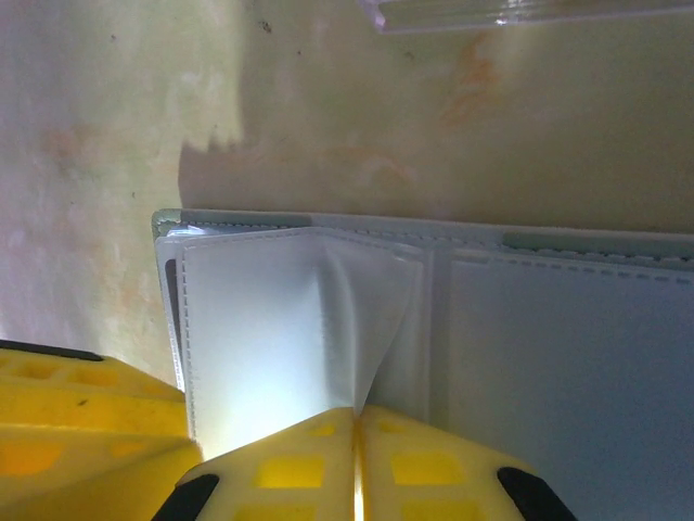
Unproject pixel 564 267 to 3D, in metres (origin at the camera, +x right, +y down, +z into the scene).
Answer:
(0.033, 0.001, 0.065)

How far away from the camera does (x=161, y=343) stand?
0.507 ft

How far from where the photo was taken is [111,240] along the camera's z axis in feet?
0.521

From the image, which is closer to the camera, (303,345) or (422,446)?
(422,446)

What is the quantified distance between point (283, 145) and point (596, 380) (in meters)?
0.077

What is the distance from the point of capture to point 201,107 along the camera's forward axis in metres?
0.111

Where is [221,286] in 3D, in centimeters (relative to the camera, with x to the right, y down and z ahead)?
(-3.2, 0.6, 10.6)

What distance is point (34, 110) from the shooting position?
0.568 feet

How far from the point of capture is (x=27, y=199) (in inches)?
7.89

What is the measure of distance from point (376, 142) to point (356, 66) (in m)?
0.015

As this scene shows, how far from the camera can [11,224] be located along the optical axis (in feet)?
0.730

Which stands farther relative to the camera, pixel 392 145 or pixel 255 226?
pixel 255 226

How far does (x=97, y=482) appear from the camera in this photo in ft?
0.212

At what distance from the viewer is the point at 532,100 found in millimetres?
65

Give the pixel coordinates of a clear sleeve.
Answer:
[369,315]

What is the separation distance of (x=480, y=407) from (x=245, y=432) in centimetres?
6.8

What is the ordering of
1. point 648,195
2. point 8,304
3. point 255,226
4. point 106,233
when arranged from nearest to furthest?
point 648,195
point 255,226
point 106,233
point 8,304
